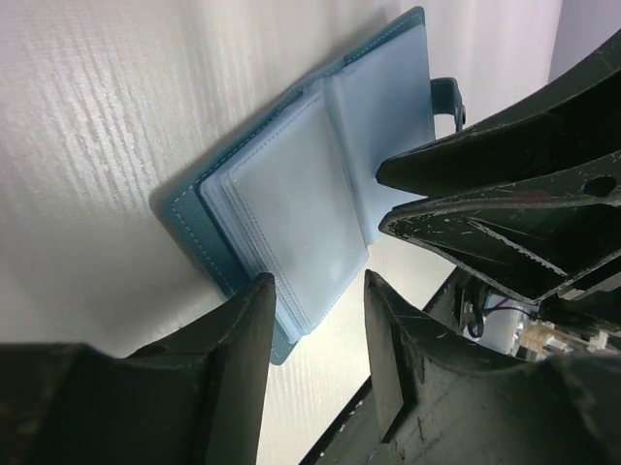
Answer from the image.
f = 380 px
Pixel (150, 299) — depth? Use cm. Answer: 12.3 centimeters
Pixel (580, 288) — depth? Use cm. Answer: 16.5 centimeters
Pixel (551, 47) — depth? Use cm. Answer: 51.9 centimeters
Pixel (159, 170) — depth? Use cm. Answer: 11.5 centimeters
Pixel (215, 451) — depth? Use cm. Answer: 7.6 centimeters
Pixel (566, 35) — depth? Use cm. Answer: 55.5 centimeters
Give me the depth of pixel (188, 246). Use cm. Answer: 12.7 centimeters
